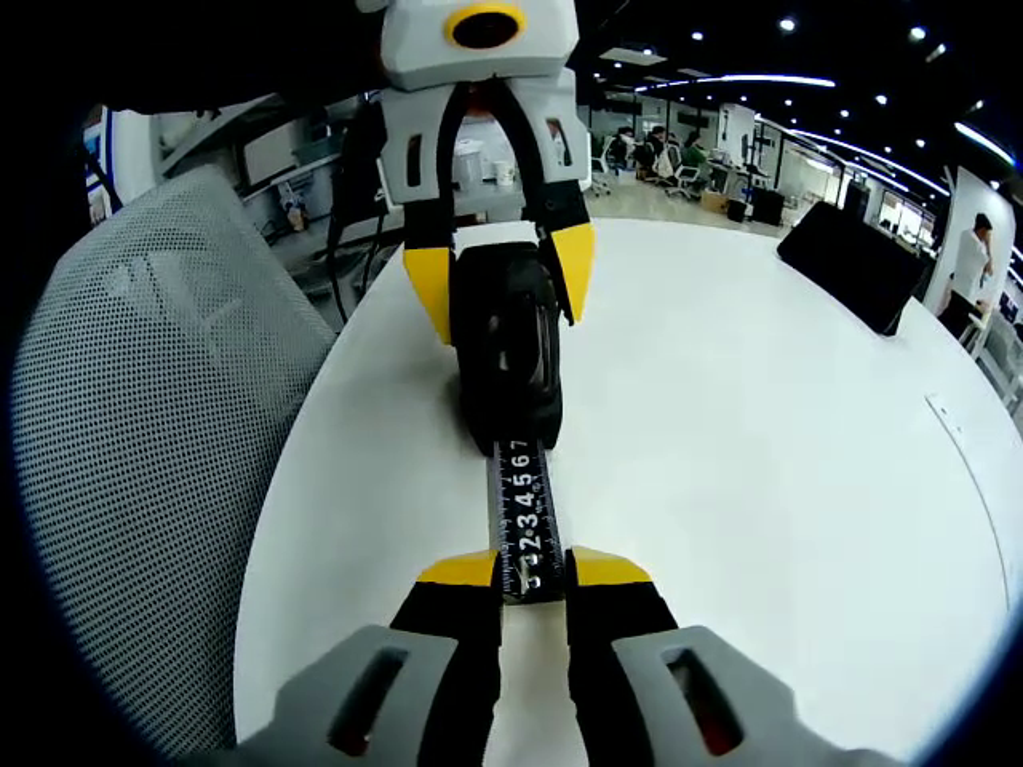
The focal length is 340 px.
| gripper opening for the black tape measure | 2cm |
| the black tape measure z distance from camera | 11cm |
